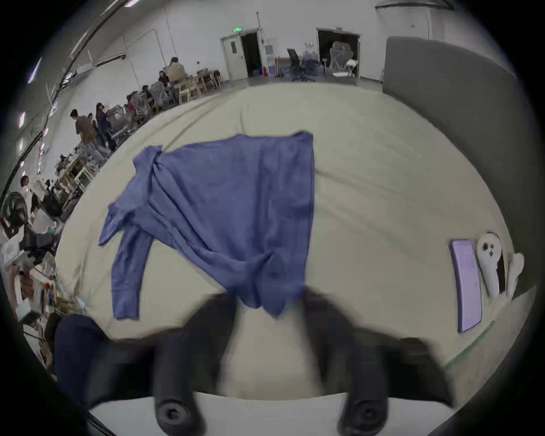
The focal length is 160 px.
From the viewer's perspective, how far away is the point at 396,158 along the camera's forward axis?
27.6 cm

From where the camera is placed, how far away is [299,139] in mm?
333

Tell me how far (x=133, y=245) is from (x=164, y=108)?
18.806 feet

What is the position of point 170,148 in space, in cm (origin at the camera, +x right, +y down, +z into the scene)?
(-33.1, -22.6, 42.2)

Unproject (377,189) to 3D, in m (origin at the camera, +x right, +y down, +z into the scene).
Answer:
(0.177, -0.048, 0.234)

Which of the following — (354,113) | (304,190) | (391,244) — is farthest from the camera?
(354,113)

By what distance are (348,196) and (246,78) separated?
6.32m

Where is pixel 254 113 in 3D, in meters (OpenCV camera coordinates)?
(-0.060, -0.351, 0.466)

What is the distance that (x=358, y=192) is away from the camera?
235 mm

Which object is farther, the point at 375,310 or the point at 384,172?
the point at 384,172

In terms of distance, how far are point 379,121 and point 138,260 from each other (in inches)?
28.31

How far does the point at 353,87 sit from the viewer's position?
0.71 meters

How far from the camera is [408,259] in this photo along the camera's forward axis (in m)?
0.17

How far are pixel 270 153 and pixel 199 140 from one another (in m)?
0.25

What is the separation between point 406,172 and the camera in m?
0.25

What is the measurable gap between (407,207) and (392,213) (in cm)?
4.0

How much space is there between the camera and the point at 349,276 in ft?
0.57

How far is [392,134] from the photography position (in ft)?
1.10

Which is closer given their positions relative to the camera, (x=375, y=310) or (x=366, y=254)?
(x=375, y=310)

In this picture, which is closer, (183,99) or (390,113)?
(390,113)

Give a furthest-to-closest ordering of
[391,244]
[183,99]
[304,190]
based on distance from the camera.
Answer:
[183,99], [304,190], [391,244]

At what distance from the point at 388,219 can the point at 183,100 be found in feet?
18.18

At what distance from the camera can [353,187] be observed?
241 mm
